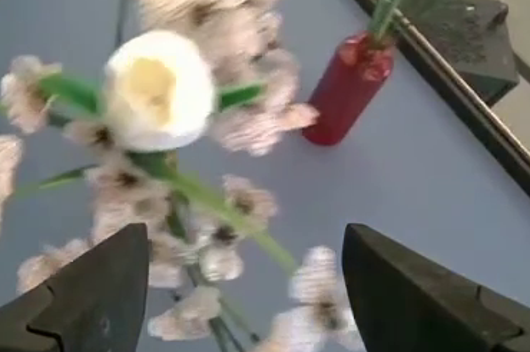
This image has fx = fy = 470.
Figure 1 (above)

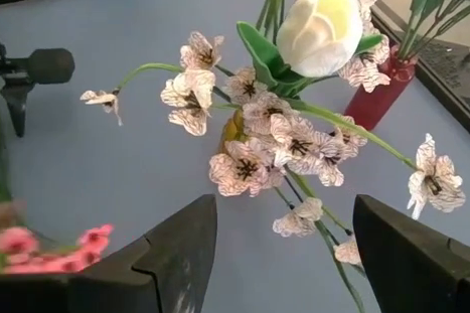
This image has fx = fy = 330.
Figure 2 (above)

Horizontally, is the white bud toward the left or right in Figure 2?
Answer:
Right
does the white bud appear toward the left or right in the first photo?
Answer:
Left
